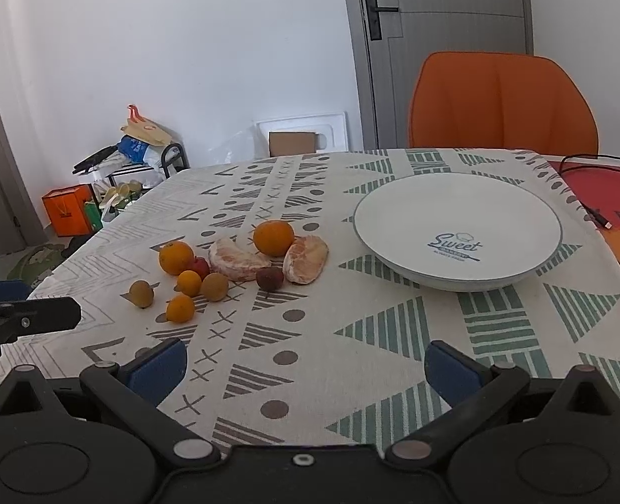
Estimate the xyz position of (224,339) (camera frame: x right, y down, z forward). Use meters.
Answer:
(-0.069, 0.071, 0.292)

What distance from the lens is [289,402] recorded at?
0.23 meters

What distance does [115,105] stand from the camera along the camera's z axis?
1.84 meters

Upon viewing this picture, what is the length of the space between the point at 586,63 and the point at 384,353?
134.2 cm

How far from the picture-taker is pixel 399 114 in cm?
165.8

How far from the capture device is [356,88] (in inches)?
64.52

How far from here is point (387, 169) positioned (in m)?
0.53

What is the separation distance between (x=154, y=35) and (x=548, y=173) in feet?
6.35

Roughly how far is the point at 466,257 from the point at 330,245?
139 mm

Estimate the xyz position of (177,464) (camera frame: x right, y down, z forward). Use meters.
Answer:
(-0.021, 0.035, 0.051)

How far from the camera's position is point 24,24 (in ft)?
5.09

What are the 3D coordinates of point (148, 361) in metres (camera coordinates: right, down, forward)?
(-0.049, 0.033, 0.103)

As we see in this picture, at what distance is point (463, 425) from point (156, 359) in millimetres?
90

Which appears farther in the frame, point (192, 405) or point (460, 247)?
point (460, 247)

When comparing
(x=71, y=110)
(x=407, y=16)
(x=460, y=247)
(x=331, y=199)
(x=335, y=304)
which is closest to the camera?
(x=335, y=304)

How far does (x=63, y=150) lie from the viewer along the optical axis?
2.05 metres

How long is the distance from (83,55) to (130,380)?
2.36 meters

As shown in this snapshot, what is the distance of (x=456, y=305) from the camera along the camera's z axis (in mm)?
286

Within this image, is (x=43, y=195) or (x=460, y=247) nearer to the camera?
(x=460, y=247)

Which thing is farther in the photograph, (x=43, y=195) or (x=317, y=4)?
(x=43, y=195)

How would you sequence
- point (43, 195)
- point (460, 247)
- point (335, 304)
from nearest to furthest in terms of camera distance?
point (335, 304) < point (460, 247) < point (43, 195)

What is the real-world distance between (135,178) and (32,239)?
1295mm

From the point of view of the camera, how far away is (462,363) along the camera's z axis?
4.06 inches
